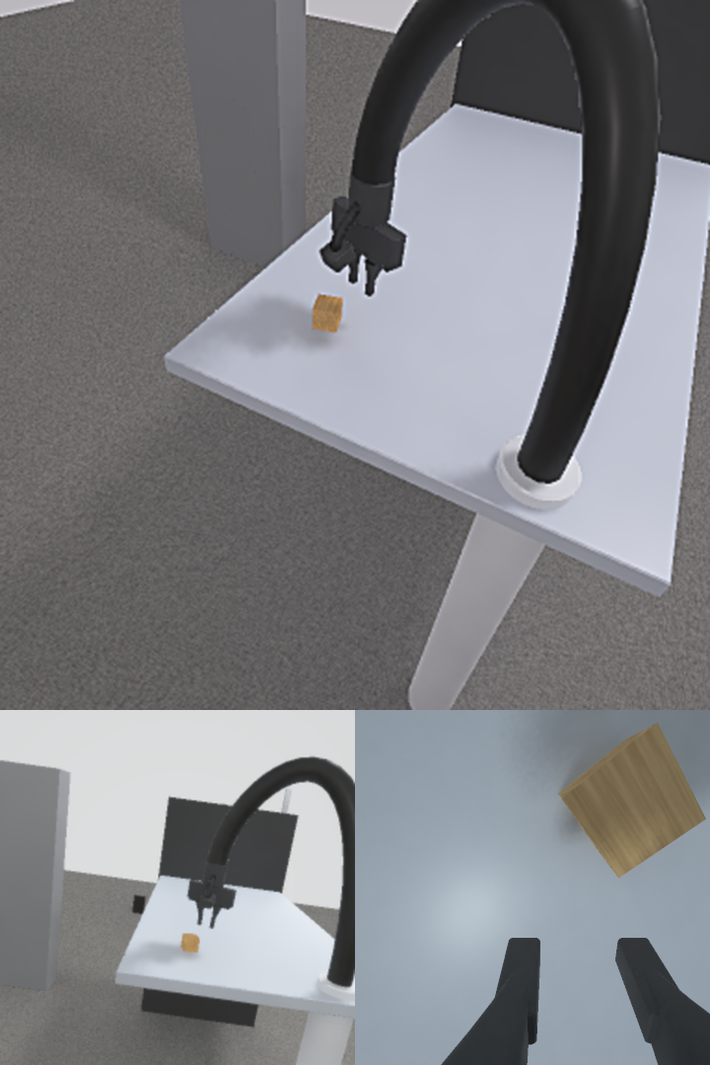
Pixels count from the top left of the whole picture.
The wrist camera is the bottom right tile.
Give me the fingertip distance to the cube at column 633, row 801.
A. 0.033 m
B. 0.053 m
B
